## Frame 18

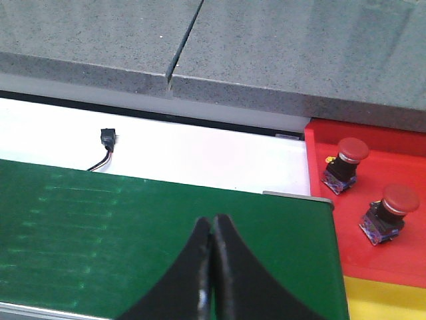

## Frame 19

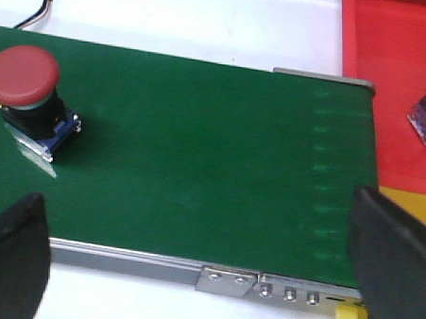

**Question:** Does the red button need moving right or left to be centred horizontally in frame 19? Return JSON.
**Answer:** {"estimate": "right"}

